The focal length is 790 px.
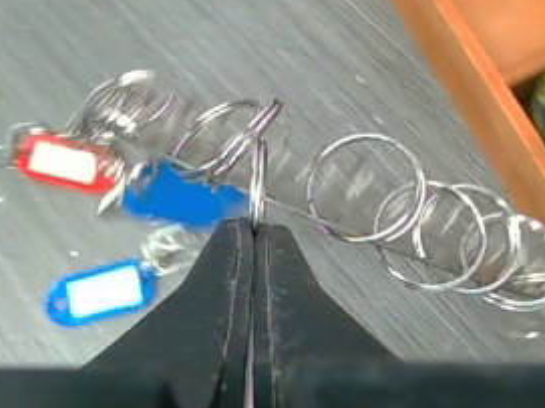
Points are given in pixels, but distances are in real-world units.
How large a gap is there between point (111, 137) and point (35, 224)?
52mm

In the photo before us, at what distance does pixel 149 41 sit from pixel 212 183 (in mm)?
81

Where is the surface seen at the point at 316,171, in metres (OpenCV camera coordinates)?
(0.020, -0.015, 0.357)

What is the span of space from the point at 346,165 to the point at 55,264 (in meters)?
0.137

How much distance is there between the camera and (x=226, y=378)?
3.11 inches

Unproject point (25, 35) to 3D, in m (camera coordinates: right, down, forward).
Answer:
(-0.122, -0.084, 0.384)

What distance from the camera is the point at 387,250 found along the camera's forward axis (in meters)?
0.346

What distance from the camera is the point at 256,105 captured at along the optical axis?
36.7cm

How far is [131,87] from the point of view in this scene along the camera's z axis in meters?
0.372

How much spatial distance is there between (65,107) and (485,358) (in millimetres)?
220

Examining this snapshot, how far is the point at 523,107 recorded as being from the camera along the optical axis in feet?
1.060

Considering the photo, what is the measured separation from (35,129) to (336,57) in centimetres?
14.7

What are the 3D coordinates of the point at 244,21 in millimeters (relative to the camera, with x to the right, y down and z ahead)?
(-14, -89, 381)

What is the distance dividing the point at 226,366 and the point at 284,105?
29.2 cm

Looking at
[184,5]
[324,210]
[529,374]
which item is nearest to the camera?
[529,374]

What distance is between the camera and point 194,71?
374 mm

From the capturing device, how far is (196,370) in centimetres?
8.0

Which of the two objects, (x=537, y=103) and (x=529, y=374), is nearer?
(x=529, y=374)

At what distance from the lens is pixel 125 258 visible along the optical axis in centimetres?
35.1

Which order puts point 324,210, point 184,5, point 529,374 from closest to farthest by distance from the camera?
1. point 529,374
2. point 324,210
3. point 184,5

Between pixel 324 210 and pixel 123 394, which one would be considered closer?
pixel 123 394

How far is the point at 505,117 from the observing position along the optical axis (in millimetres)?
311
